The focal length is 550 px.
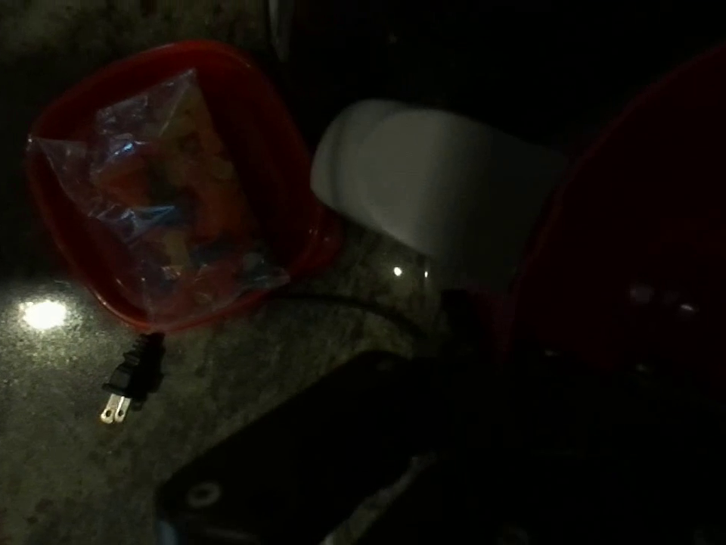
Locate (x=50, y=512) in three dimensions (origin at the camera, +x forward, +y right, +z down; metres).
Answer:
(0.358, -0.199, 0.153)

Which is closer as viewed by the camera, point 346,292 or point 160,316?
point 160,316

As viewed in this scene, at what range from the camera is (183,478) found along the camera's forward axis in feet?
0.289

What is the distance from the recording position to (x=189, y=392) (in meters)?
0.362

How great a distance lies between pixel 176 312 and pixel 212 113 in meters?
0.121

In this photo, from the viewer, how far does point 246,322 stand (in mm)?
362

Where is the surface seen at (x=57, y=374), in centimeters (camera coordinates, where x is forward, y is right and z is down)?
(35.1, -19.1, 6.4)

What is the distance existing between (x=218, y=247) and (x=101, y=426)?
0.472 feet

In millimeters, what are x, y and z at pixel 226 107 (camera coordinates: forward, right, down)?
(336, -82, -99)

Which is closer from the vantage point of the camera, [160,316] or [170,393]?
[160,316]

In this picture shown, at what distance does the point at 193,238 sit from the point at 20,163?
116 mm

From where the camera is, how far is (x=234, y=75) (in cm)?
33.1

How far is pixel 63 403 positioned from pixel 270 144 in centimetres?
20.8

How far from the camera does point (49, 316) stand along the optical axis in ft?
1.139

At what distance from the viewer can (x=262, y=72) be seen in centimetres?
33.5

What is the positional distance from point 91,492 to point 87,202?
0.188 m

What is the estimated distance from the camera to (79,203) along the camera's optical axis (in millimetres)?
312

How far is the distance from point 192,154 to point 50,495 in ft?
0.771

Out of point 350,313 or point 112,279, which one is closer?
point 112,279

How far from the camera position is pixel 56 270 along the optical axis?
34.5 cm

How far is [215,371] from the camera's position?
36.3 cm
